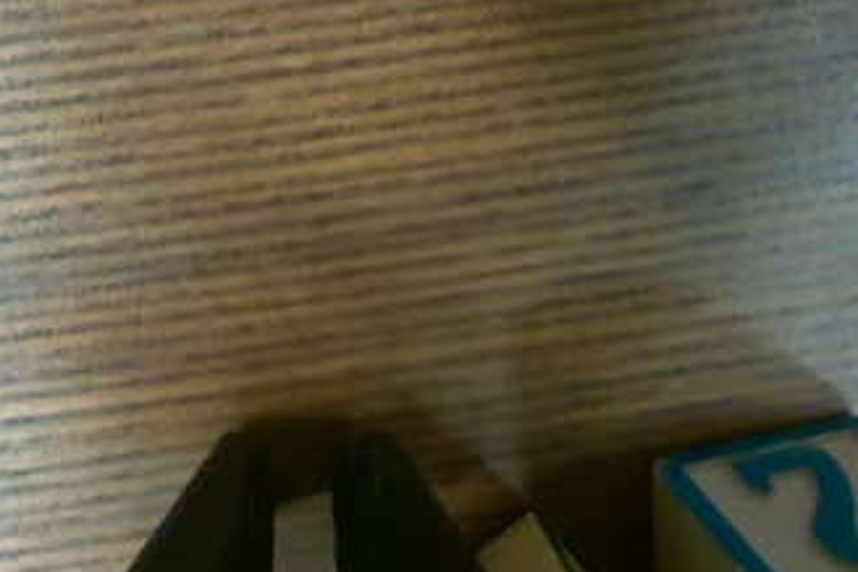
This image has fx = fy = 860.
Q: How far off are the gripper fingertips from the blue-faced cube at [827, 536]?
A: My estimate: 5.5 centimeters.
